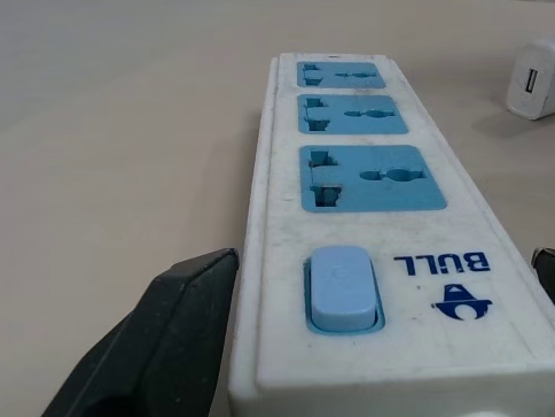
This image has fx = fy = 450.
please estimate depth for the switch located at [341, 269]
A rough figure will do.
8 centimetres
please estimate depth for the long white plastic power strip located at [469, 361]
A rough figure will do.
7 centimetres
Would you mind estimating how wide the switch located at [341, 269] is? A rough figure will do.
1 centimetre
